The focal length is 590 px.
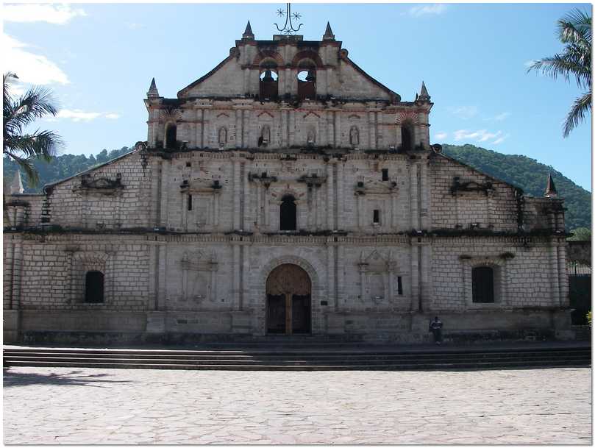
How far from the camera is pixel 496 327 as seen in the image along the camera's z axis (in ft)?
97.0

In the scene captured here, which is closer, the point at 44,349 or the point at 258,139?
the point at 44,349

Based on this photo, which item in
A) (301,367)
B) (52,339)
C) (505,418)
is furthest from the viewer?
(52,339)

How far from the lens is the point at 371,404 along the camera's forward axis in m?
15.4

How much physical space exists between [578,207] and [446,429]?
232ft

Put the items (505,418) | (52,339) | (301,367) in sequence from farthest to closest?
(52,339) > (301,367) > (505,418)

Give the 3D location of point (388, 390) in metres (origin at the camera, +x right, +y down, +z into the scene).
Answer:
(2.73, 5.01, 17.66)

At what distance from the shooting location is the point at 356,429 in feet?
40.3

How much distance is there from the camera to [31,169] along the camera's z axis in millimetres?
25750

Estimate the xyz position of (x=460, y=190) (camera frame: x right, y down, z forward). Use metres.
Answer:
(8.40, -1.74, 30.28)

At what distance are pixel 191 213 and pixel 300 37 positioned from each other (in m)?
10.9

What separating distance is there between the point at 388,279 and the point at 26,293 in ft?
58.4

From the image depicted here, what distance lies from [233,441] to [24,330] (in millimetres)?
21062

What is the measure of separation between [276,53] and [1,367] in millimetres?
21635

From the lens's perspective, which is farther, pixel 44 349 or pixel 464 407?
pixel 44 349

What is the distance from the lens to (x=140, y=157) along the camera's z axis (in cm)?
2983

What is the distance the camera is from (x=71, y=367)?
2311cm

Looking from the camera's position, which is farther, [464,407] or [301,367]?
[301,367]

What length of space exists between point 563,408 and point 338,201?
16.8m

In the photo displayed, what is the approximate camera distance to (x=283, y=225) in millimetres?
30031

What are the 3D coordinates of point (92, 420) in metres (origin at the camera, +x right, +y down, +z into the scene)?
(-4.51, 4.32, 12.94)

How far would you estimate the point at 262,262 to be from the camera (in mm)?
29219

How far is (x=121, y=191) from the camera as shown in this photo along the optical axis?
97.1 feet
